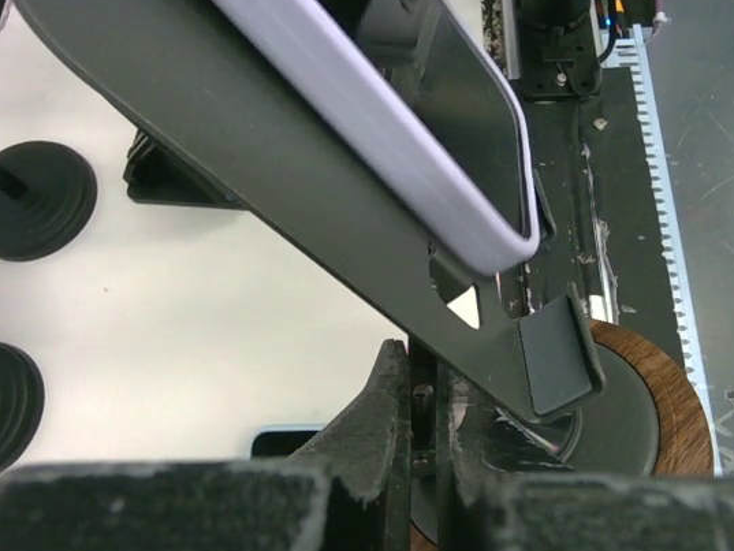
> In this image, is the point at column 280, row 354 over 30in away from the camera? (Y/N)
N
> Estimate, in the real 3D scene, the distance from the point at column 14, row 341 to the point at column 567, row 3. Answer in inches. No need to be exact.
about 21in
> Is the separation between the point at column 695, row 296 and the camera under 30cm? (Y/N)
N
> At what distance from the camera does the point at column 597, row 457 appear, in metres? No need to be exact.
about 0.14m
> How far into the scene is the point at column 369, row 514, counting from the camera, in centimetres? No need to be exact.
about 4cm
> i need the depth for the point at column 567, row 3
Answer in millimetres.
about 495mm
